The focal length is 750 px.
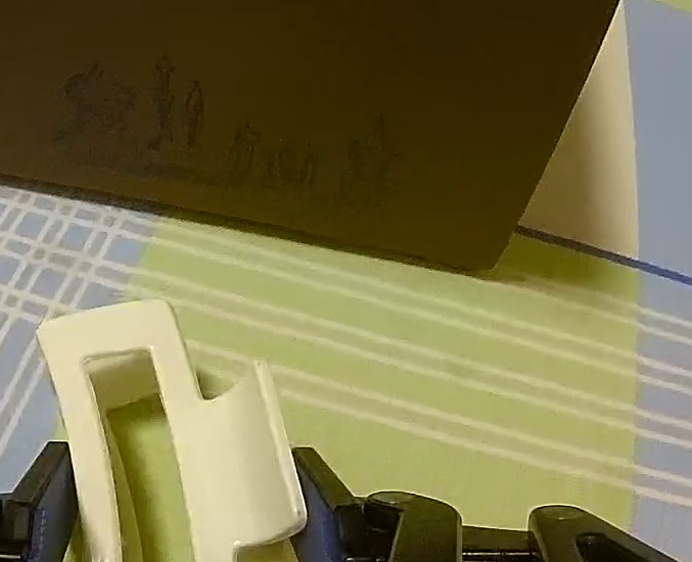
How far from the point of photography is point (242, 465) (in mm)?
129

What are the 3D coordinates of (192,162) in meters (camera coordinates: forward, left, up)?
(0.197, 0.040, 0.031)

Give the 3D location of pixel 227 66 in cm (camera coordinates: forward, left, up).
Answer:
(17.0, 2.6, 4.9)

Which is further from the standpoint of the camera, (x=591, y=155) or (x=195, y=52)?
(x=591, y=155)

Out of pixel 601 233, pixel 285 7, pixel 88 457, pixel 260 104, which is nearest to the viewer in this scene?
pixel 88 457

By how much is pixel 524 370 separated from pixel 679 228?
0.089 meters

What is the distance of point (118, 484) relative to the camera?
13.1 centimetres

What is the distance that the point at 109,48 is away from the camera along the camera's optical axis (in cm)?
16.8

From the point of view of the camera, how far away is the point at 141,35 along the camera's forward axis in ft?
0.538

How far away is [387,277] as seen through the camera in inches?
8.48

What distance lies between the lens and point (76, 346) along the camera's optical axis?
0.139 m

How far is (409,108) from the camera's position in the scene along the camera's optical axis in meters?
0.174

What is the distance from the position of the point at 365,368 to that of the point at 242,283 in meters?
0.041

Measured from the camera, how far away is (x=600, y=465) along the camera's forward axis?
0.628 feet

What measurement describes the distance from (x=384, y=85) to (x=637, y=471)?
12.0 cm

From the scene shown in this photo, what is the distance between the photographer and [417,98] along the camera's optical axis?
0.171 m

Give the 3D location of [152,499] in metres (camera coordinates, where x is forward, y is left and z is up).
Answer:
(0.148, 0.038, -0.045)

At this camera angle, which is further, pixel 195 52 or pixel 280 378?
pixel 280 378

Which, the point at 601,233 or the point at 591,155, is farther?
the point at 591,155

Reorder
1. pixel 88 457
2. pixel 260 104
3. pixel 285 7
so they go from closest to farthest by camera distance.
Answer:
pixel 88 457
pixel 285 7
pixel 260 104

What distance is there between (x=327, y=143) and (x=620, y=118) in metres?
0.144

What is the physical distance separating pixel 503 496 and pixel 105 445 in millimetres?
101
